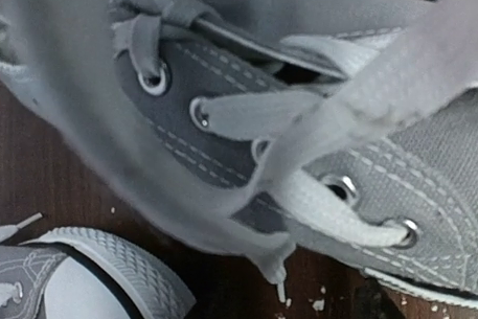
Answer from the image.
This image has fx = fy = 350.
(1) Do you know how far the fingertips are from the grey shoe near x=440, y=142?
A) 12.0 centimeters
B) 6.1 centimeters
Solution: B
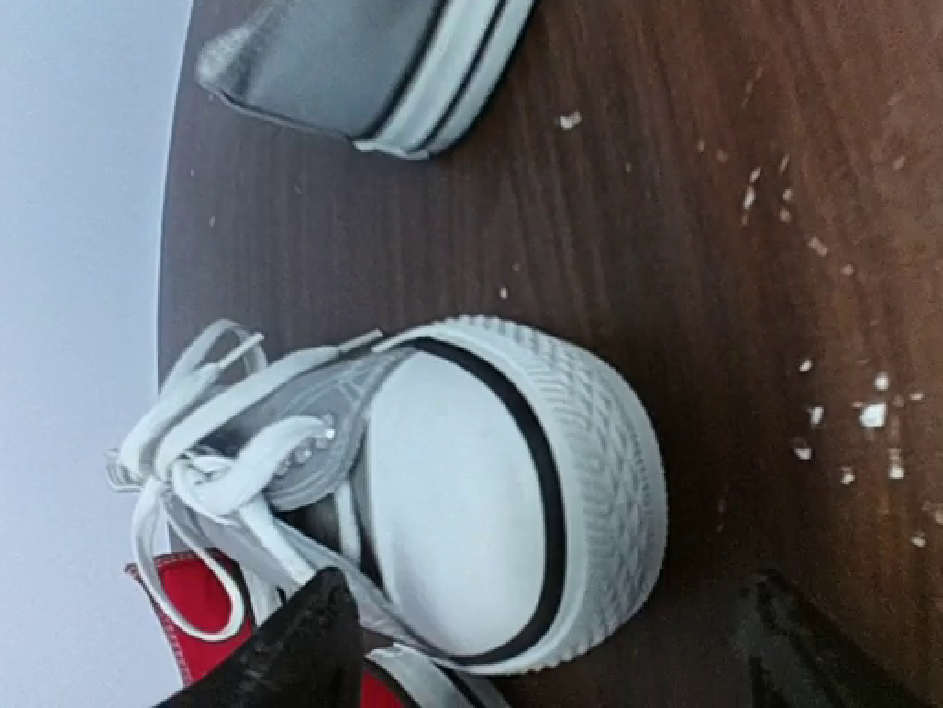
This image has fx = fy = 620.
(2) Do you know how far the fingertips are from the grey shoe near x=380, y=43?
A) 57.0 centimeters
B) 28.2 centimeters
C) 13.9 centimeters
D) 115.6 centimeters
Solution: C
